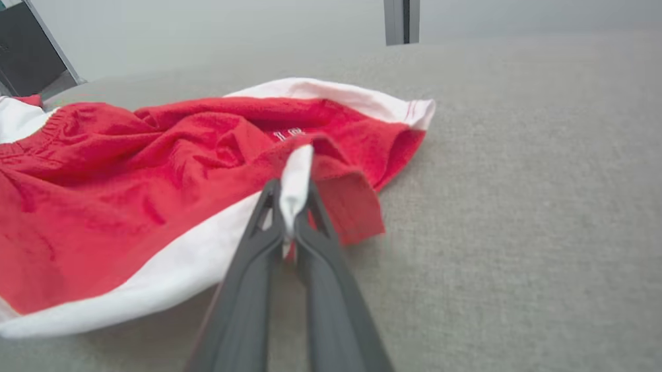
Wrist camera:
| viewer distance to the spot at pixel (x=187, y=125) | 0.226 metres |
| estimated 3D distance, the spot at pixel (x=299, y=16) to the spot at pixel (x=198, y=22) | 0.253 metres |
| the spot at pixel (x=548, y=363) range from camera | 0.128 metres |
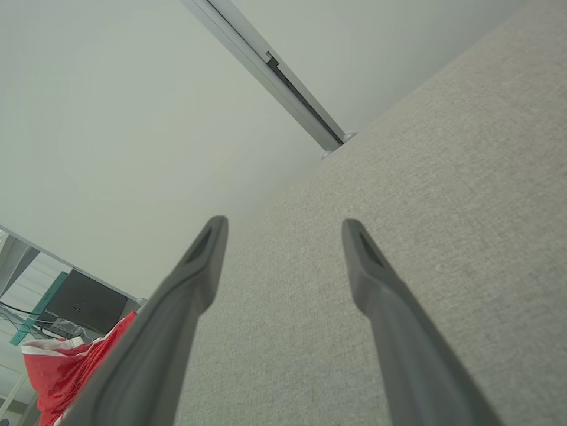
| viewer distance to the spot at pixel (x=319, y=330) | 0.218 metres |
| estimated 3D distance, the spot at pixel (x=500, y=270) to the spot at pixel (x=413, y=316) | 0.123 metres |
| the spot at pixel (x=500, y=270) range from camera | 0.153 metres |
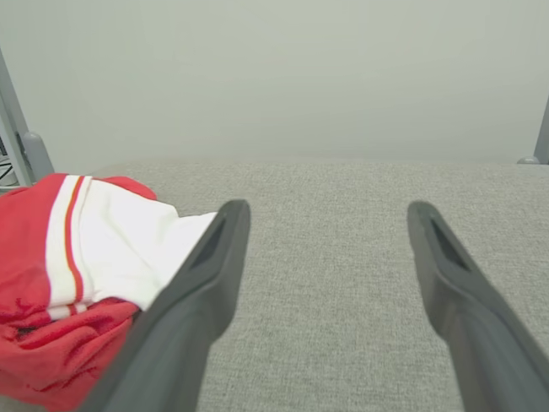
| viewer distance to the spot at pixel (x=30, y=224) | 0.287 metres |
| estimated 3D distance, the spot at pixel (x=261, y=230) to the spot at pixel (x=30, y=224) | 0.147 metres |
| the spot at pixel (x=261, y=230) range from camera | 0.321 metres |
